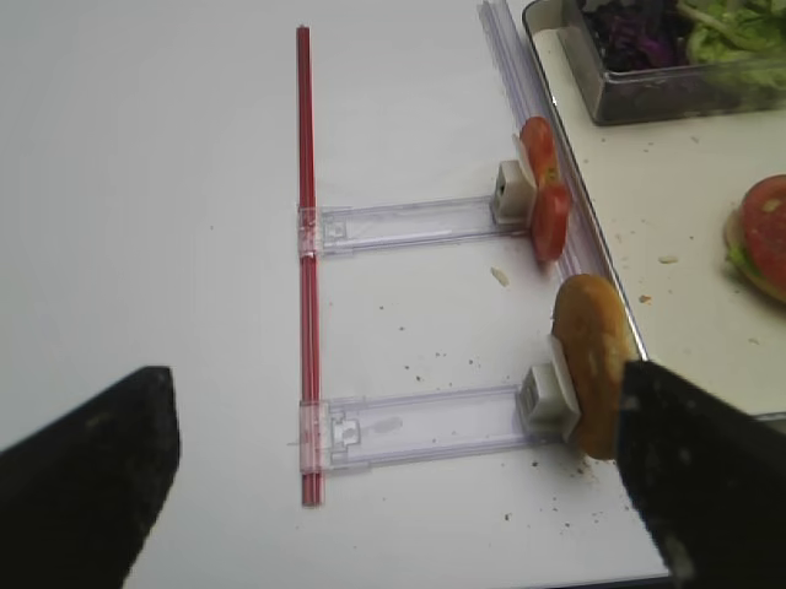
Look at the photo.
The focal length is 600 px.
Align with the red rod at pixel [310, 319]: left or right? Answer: From what I can see, left.
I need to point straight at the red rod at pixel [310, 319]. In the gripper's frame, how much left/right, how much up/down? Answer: Shift 51 millimetres left and 97 millimetres down.
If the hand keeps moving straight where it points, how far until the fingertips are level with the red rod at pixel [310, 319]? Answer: About 233 millimetres.
